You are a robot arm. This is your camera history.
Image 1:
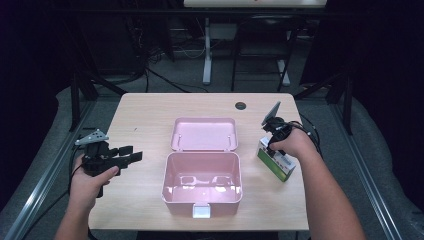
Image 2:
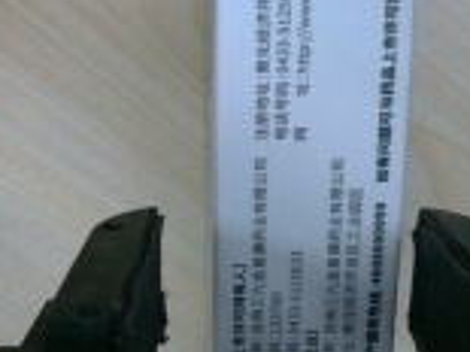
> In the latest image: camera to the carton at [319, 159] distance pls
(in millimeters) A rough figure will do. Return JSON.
{"result_mm": 81}
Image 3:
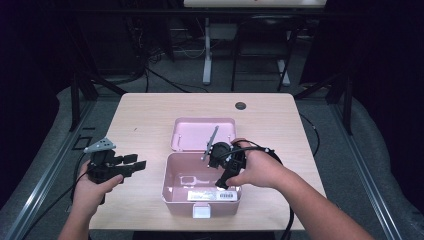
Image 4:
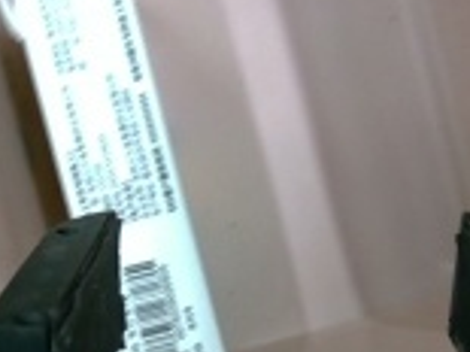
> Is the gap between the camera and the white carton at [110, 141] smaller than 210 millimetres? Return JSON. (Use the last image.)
{"result": true}
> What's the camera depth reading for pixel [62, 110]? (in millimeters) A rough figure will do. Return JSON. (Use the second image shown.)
{"result_mm": 185}
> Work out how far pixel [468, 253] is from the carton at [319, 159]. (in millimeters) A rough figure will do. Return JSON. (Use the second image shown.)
{"result_mm": 24}
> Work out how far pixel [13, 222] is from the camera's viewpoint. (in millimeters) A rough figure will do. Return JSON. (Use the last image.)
{"result_mm": 160}
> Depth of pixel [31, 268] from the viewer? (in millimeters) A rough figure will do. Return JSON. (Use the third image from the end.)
{"result_mm": 192}
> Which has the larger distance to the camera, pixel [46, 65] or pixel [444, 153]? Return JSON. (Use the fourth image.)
{"result": "pixel [444, 153]"}
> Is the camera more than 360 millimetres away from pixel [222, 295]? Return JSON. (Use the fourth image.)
{"result": false}
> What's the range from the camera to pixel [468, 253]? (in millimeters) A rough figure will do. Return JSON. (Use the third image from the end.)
{"result_mm": 87}
